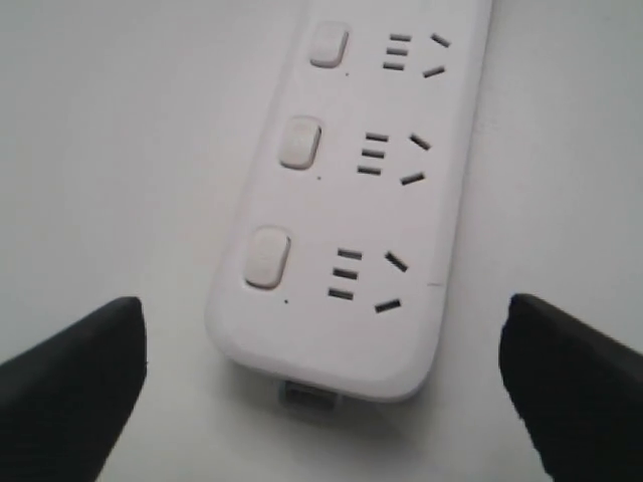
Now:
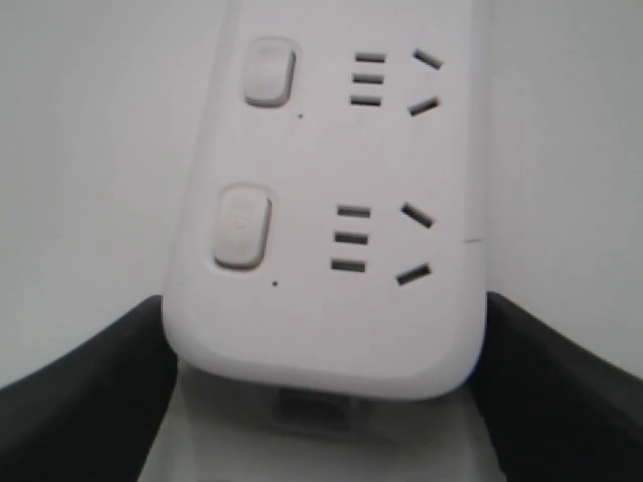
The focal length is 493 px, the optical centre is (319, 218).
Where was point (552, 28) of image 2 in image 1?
[554, 105]
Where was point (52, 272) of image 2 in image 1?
[149, 282]
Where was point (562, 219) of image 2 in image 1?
[549, 265]
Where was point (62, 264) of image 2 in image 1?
[156, 277]
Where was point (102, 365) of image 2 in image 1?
on the gripper
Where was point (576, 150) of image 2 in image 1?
[566, 208]
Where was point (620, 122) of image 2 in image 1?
[606, 186]
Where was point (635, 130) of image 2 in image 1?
[618, 193]
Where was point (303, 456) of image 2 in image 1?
[330, 436]
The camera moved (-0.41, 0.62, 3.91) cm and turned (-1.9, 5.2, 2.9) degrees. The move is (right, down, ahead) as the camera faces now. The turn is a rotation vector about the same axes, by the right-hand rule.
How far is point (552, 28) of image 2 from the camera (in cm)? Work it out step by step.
Match in image 1: (554, 105)
Lens distortion: small
With the camera's turn undone = (554, 105) rotated by (1.9, -5.2, -2.9) degrees = (497, 82)
Shift in x = 497 - 552 = -55 px
Pixels from centre = 497 - 319 = 178 px
Depth = (focal length * move right - pixels from centre * move ahead) / shift = (493 * (-0.41) - 178 * 3.91) / (-55) = (-202.13 - 695.98) / (-55) = -898.11 / (-55) = 16.3 cm
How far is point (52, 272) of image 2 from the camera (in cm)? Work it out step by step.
Match in image 1: (149, 282)
Lens distortion: small
With the camera's turn undone = (149, 282) rotated by (1.9, -5.2, -2.9) degrees = (101, 277)
Shift in x = 101 - 52 = 49 px
Pixels from centre = 101 - 319 = -218 px
Depth = (focal length * move right - pixels from centre * move ahead) / shift = (493 * (-0.41) - (-218) * 3.91) / 49 = (-202.13 - (-852.38)) / 49 = 650.25 / 49 = 13.3 cm
